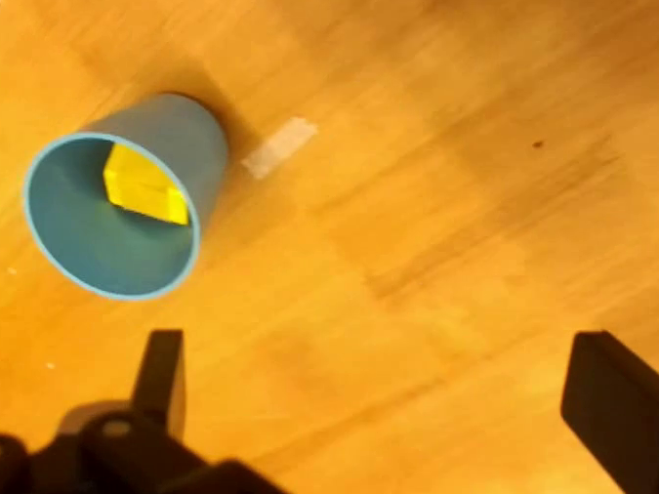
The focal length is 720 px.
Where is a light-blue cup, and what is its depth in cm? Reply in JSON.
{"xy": [127, 253], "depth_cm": 35.1}
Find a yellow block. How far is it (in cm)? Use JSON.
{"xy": [140, 187], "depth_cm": 35.0}
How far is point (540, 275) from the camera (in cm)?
36.3
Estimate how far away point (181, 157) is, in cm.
29.8
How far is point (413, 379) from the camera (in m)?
0.42
